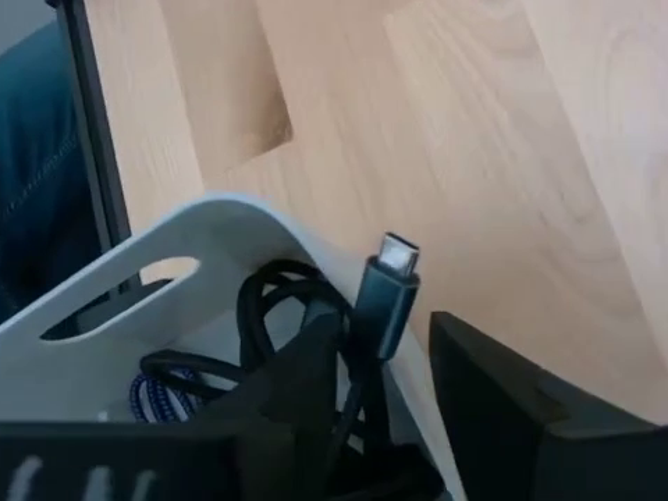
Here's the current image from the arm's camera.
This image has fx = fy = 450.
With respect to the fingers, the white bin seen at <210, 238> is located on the left.
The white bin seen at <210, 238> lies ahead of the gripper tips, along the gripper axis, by 1.2 centimetres.
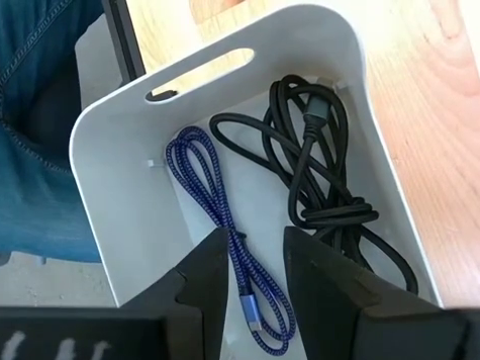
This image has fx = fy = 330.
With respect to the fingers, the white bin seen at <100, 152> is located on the left.
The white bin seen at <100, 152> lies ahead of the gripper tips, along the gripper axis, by 6.6 centimetres.
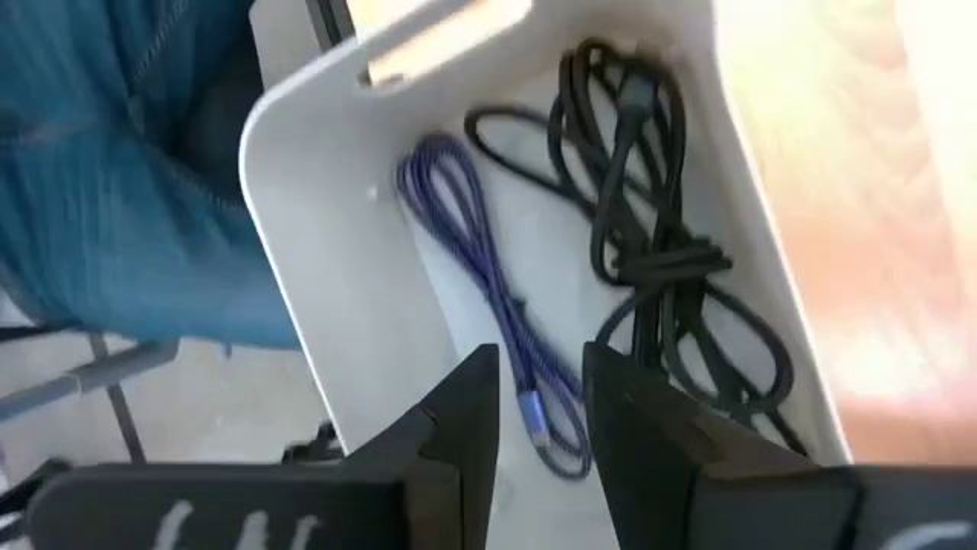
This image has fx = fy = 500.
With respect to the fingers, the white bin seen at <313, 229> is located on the left.
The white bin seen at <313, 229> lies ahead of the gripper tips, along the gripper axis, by 6.5 centimetres.
